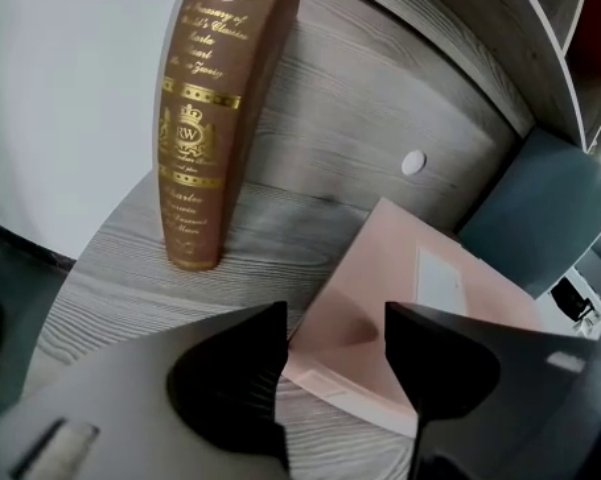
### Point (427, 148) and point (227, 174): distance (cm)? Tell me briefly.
The segment joining point (427, 148) and point (227, 174) has a length of 31.4 centimeters.

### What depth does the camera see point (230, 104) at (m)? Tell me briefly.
Measured from the camera, point (230, 104) is 0.082 meters away.

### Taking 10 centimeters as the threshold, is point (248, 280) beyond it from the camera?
Yep

